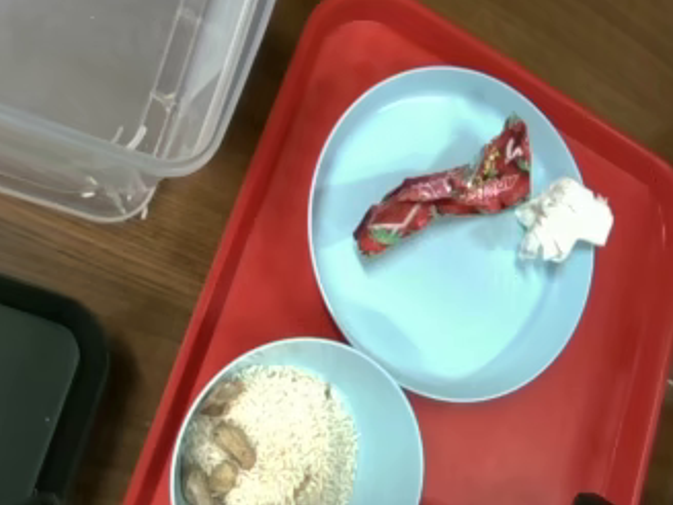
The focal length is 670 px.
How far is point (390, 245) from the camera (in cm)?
34.5
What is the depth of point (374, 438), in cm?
33.4
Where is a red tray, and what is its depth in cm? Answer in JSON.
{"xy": [546, 444], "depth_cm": 40.4}
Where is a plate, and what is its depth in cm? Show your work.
Pixel: (458, 313)
Edges: (422, 71), (475, 401)
Span in pixels = sqrt((475 - 422)^2 + (401 - 71)^2) = 334 px
Physical span ≈ 18.4 cm
Distance = focal length * physical span / span in pixels = 670 * 18.4 / 334 = 36.9 cm
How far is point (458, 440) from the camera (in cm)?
37.9
